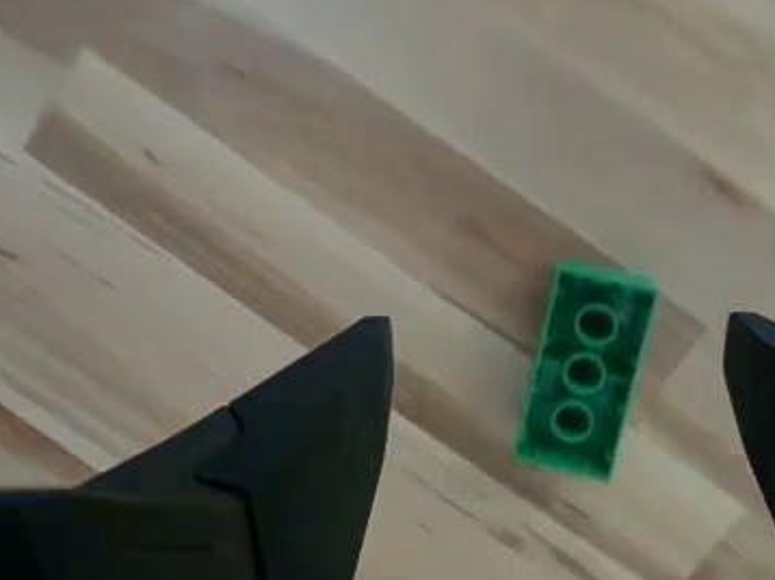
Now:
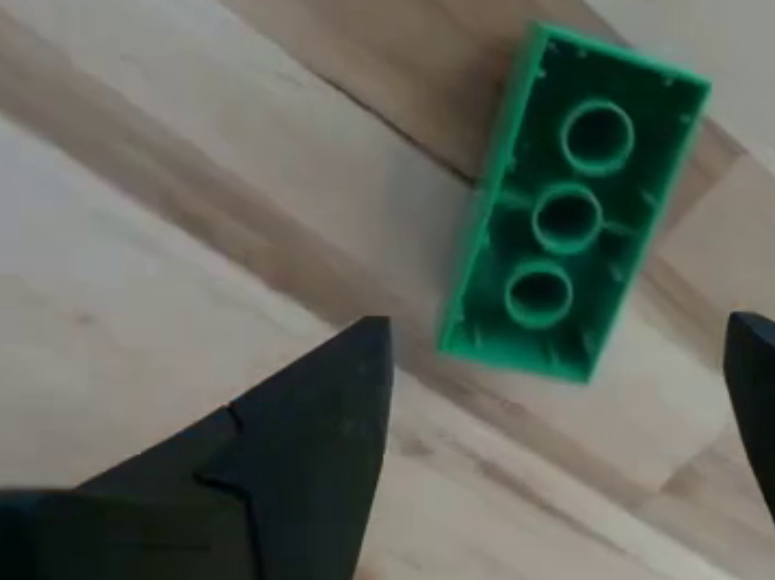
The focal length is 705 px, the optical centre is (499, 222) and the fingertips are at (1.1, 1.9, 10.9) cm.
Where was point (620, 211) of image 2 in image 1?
[618, 368]
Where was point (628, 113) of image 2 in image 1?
[614, 311]
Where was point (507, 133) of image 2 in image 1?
[543, 325]
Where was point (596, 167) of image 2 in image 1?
[598, 343]
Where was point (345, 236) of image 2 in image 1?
[454, 389]
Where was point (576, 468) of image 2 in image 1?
[624, 559]
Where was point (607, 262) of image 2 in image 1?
[614, 402]
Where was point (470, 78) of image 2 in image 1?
[525, 291]
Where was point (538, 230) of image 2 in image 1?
[567, 381]
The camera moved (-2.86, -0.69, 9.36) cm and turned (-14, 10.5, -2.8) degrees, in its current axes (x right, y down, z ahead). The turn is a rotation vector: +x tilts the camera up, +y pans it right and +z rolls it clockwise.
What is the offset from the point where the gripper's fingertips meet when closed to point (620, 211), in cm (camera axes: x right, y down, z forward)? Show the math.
Same point in image 1: (618, 368)
Lens distortion: small
Without the rotation = (618, 368) rotated by (14, -10.5, 2.8) degrees = (483, 195)
Shift in x = 483 − 620 = -137 px
Pixels from centre = 483 − 499 = -16 px
Depth = (focal length × move right − pixels from centre × move ahead) / shift = (705 × (-2.86) − (-16) × 9.36) / (-137) = (-2016.3 − (-149.76)) / (-137) = -1866.54 / (-137) = 13.6 cm
Right of the camera = (x − centre x) × depth / focal length = (620 − 499) × 13.6 / 705 = 2.3 cm
Down from the camera = (y − centre y) × depth / focal length = (211 − 222) × 13.6 / 705 = -0.2 cm
Offset = (right, down, depth) − fingertips = (2.3, -0.2, 13.6) − (1.1, 1.9, 10.9) = (1.2, -2.1, 2.7) cm
Would the fingertips close on that exact spot? no
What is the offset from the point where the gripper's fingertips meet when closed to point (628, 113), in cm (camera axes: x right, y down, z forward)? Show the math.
Same point in image 1: (614, 311)
Lens distortion: small
Without the rotation = (614, 311) rotated by (14, -10.5, 2.8) degrees = (483, 140)
Shift in x = 483 − 628 = -145 px
Pixels from centre = 483 − 499 = -16 px
Depth = (focal length × move right − pixels from centre × move ahead) / shift = (705 × (-2.86) − (-16) × 9.36) / (-145) = (-2016.3 − (-149.76)) / (-145) = -1866.54 / (-145) = 12.9 cm
Right of the camera = (x − centre x) × depth / focal length = (628 − 499) × 12.9 / 705 = 2.4 cm
Down from the camera = (y − centre y) × depth / focal length = (113 − 222) × 12.9 / 705 = -2.0 cm
Offset = (right, down, depth) − fingertips = (2.4, -2.0, 12.9) − (1.1, 1.9, 10.9) = (1.3, -3.9, 2.0) cm
Would the fingertips close on that exact spot? no
